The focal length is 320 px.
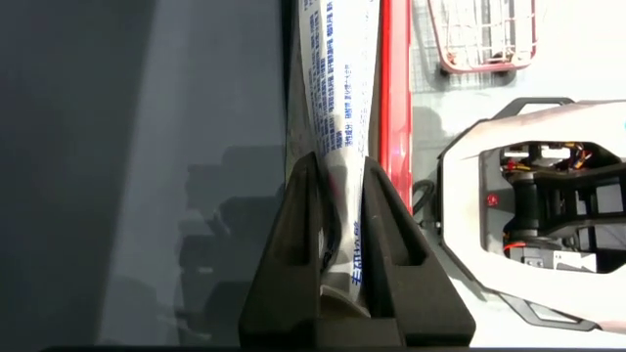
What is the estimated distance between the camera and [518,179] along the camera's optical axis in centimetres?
80.6

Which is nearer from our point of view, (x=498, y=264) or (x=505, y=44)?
(x=498, y=264)

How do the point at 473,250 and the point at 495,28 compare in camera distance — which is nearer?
the point at 473,250

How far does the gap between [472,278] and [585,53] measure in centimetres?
83.9

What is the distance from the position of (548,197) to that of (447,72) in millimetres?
513

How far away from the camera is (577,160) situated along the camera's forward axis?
0.806m

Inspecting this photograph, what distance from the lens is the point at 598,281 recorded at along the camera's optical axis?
718 mm

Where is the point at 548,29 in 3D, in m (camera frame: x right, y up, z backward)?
(0.779, 0.502, -1.048)

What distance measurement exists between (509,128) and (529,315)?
472 mm

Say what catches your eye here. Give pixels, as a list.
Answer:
- red wire basket [485, 39]

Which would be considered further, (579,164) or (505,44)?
(505,44)

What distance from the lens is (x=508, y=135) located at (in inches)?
31.90

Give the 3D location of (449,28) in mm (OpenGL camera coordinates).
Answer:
(463, 514, -1070)

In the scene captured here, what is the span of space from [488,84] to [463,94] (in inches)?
3.50

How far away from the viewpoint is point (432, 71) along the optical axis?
1068 mm

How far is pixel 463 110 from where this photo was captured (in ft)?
3.414

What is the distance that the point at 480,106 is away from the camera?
1.041 metres

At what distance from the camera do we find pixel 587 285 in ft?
2.364
